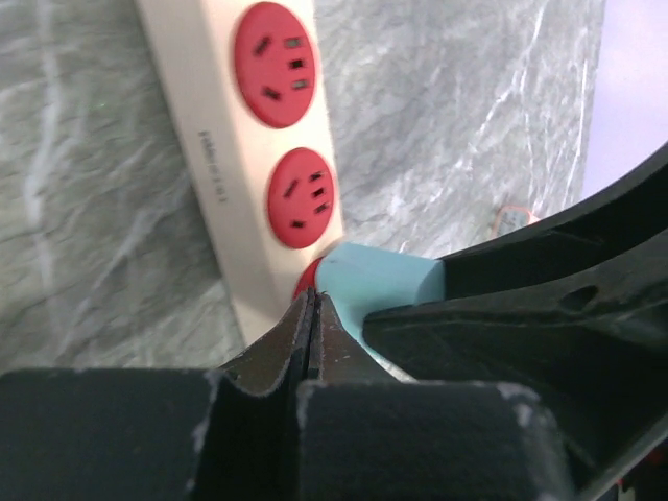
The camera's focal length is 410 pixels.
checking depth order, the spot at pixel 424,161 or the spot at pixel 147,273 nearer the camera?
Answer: spot at pixel 147,273
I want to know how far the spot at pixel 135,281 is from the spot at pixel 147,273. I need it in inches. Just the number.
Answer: 0.2
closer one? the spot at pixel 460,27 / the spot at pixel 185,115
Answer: spot at pixel 185,115
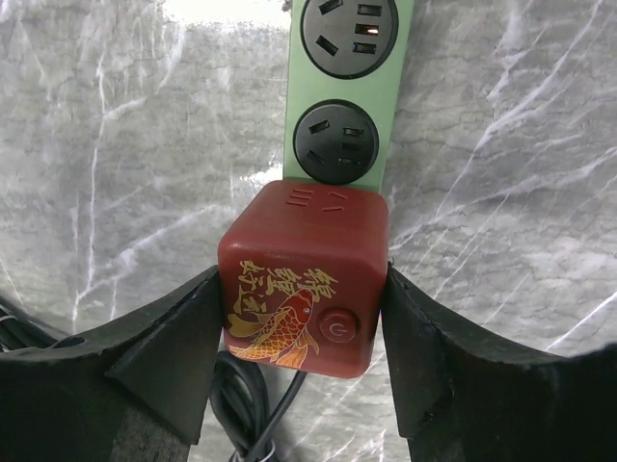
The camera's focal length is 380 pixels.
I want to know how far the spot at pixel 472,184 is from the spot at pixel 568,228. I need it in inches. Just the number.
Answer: 2.1
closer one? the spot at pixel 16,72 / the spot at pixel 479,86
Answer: spot at pixel 479,86
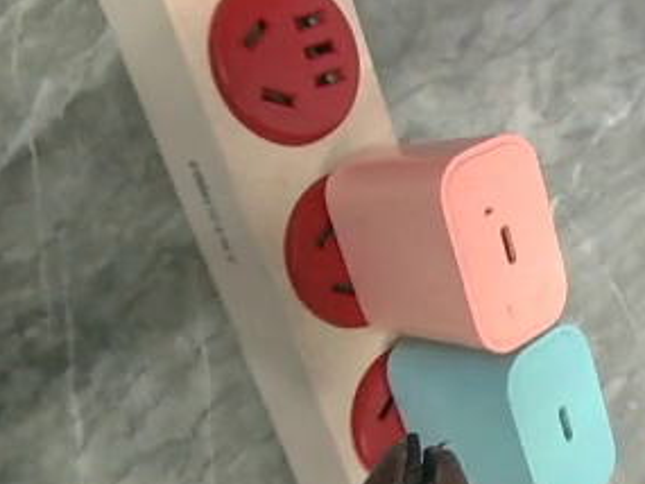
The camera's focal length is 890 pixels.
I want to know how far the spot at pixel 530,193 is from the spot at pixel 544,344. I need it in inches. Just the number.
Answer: 1.3
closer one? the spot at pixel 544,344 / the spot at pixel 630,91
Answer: spot at pixel 544,344
